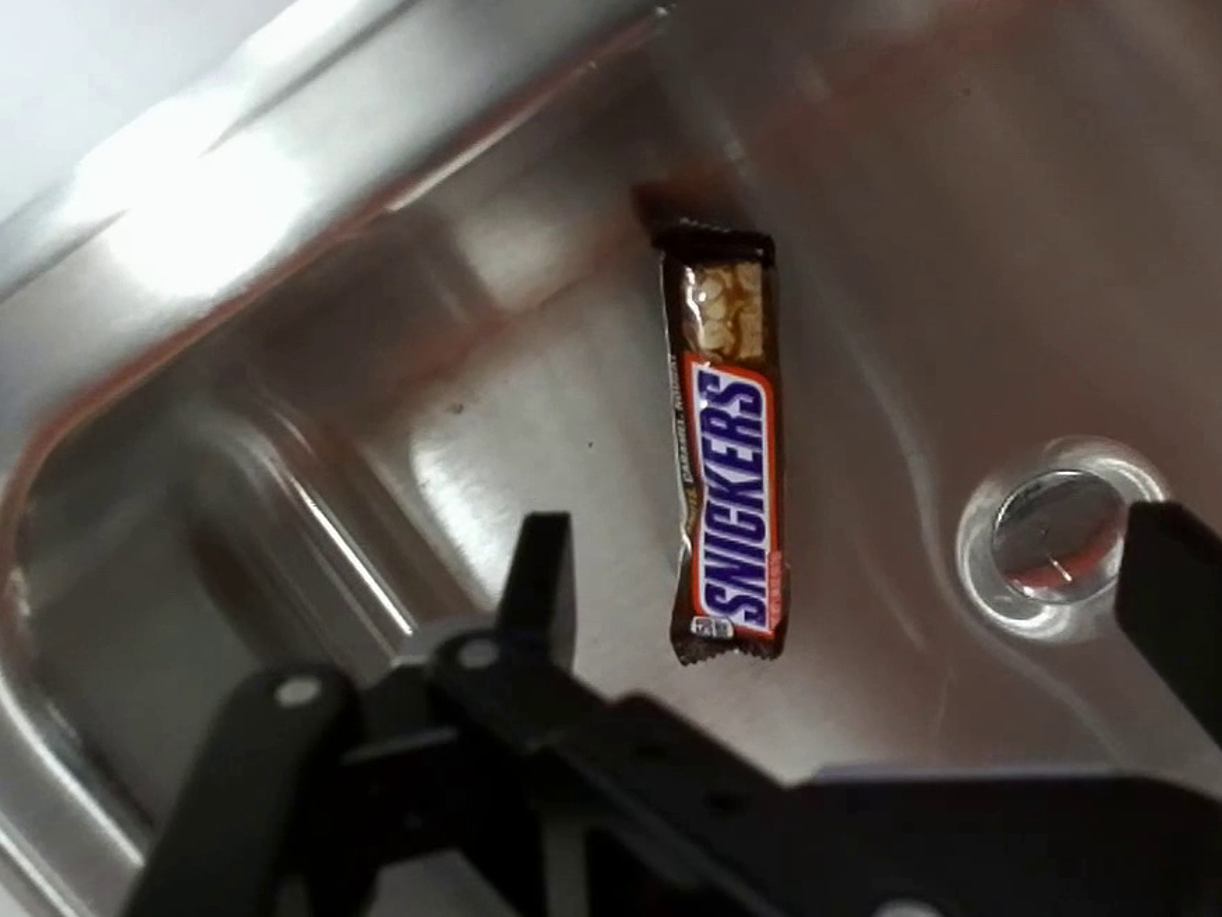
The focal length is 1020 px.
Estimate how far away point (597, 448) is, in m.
0.310
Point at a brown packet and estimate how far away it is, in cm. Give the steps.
Position in the image: (717, 263)
Endpoints: (713, 228), (731, 649)
Size in the image = √((731 - 713)² + (649 - 228)²) = 421 px
Actual size ≈ 12.2 cm
Depth = focal length × actual size / size in the image = 1020 × 12.2 / 421 = 29.6 cm
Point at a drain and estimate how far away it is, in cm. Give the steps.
Position in the image: (1039, 535)
Endpoints: (1006, 630), (1095, 438)
Size in the image = √((1095 - 1006)² + (630 - 438)²) = 212 px
Actual size ≈ 6.7 cm
Depth = focal length × actual size / size in the image = 1020 × 6.7 / 212 = 32.2 cm
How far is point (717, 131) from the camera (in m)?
0.287
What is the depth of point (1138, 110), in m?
0.283
